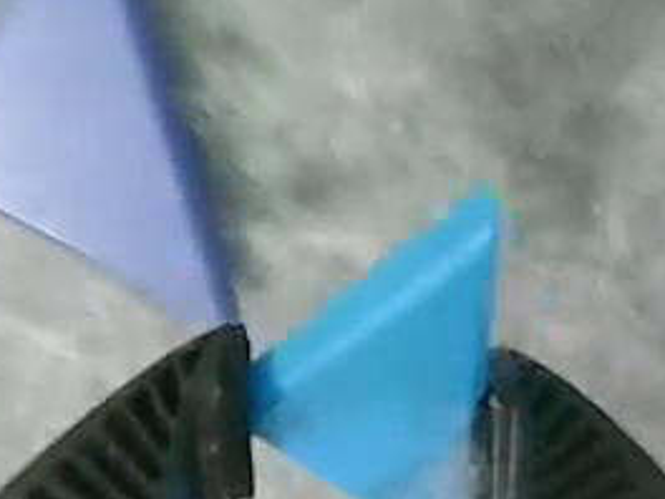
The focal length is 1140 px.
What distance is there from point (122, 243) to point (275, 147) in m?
0.025

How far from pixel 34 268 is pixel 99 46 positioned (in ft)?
0.140

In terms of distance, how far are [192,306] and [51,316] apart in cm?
2.7

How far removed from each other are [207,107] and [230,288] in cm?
2.8

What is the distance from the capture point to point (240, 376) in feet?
0.401

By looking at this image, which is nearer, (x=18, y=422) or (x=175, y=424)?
(x=175, y=424)

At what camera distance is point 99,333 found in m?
0.178

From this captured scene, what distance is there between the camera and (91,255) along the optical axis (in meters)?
0.159

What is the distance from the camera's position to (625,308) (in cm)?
16.9

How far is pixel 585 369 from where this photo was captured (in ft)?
0.572

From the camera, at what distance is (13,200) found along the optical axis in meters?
0.155

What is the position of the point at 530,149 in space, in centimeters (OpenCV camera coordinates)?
(2.7, -1.4, 15.7)

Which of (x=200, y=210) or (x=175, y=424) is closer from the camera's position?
(x=175, y=424)

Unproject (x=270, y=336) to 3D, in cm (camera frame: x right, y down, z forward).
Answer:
(-0.9, 1.3, 17.6)

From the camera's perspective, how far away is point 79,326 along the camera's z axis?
6.97 inches

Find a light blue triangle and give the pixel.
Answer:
(381, 354)

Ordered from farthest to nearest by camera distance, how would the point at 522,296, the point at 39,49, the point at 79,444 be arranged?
the point at 522,296, the point at 39,49, the point at 79,444

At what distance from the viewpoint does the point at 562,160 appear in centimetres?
15.7
